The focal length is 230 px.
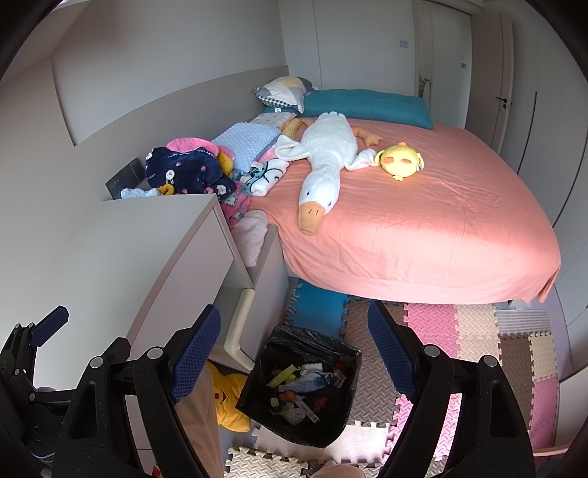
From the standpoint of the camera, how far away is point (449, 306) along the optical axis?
0.919 metres

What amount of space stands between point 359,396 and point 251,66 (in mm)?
2192

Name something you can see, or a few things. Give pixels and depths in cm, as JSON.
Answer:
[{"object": "black-lined trash bin", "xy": [254, 416], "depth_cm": 56.6}, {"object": "foam mat", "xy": [434, 324], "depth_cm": 87.6}, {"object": "dresser", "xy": [121, 257], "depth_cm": 32.7}]

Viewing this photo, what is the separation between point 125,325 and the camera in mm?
233

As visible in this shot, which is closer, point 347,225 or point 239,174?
point 347,225

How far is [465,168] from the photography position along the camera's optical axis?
3.126ft

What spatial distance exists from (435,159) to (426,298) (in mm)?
773

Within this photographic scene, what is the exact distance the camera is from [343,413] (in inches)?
22.71

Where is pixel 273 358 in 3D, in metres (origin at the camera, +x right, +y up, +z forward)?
(-0.077, -0.414, 0.771)

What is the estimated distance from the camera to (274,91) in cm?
147.1

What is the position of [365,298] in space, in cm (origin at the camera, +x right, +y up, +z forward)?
(34.4, -24.4, 103.5)

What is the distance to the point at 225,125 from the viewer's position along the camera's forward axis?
46.87 inches

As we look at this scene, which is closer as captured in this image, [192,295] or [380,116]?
[192,295]

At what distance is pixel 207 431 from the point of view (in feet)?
1.214

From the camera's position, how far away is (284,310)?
1039 millimetres

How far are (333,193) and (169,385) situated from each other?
0.751 meters

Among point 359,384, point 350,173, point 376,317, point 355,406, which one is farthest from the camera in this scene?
point 350,173

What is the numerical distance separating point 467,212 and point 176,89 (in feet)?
4.526
